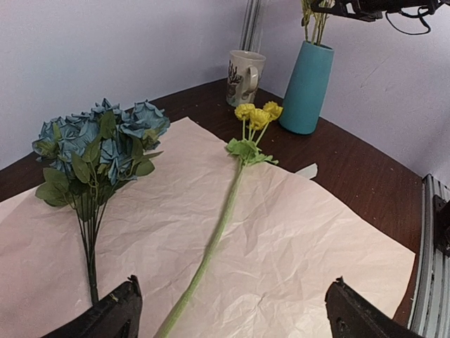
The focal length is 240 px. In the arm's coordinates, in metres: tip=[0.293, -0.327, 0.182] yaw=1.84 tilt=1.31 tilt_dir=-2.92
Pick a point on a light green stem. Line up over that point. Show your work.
Light green stem: at (214, 239)
Spot straight below the gripper: below the picture
Gap right in the picture ≈ -0.002 m
Gap up in the picture ≈ 0.142 m
Picture right, in the arm's axes = (cos(yaw), sin(yaw)) = (cos(1.84), sin(1.84)) = (-0.266, 0.964)
Picture up, in the arm's axes = (-sin(yaw), cos(yaw)) = (-0.964, -0.266)
Move = gap right × picture right + gap up × picture up = -0.002 × (-0.266, 0.964) + 0.142 × (-0.964, -0.266) = (-0.136, -0.040) m
Target = tip + move = (0.293, -0.327) + (-0.136, -0.040) = (0.157, -0.367) m
Length of the move = √((-0.136)² + (-0.040)²) = 0.142 m
Lined up to begin with (within 0.02 m)? 0.142 ≥ 0.02, so no
